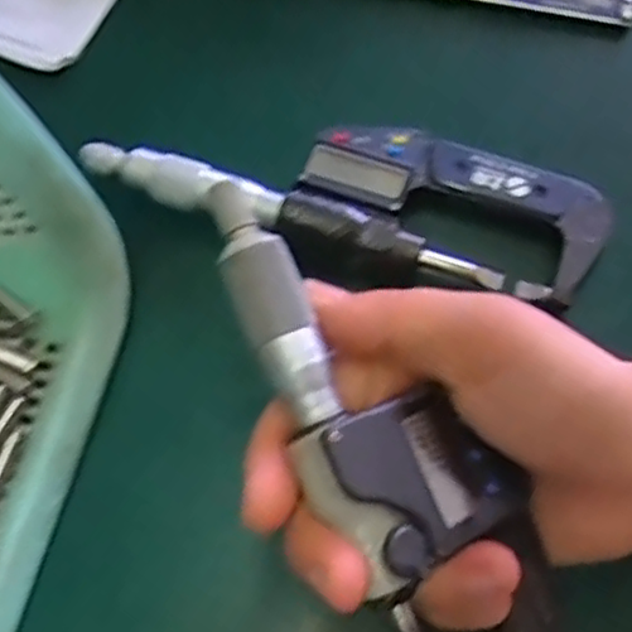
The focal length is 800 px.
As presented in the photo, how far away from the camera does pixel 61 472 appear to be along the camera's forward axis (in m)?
0.260

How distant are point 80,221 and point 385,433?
125mm

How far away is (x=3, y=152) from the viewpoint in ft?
0.773

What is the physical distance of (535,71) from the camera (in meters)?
0.364

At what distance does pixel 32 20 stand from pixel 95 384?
0.160 m

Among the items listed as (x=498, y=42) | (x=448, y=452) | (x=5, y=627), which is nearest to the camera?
(x=448, y=452)

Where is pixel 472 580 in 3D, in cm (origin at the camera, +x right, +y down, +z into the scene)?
(3.9, 6.5, 19.4)

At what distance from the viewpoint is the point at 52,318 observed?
27.1cm

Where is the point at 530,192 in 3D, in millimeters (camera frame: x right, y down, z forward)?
(77, -44, 285)

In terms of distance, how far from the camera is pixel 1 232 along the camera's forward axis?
265 millimetres

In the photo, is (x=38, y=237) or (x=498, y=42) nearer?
(x=38, y=237)

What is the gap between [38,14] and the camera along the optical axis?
0.334 m

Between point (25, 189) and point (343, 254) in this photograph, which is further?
point (343, 254)

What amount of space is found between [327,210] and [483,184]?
0.057 metres

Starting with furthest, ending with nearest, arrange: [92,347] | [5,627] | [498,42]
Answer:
[498,42], [92,347], [5,627]

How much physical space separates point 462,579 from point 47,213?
16.5 cm

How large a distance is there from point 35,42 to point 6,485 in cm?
17.7

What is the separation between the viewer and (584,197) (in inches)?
11.27

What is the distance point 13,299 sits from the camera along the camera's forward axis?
27.2 cm

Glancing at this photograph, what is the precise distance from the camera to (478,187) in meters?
0.286

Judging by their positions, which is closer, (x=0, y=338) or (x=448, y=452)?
(x=448, y=452)

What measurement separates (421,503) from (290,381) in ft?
0.147

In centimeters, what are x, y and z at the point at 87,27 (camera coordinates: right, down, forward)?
(-9.1, -11.5, 33.0)
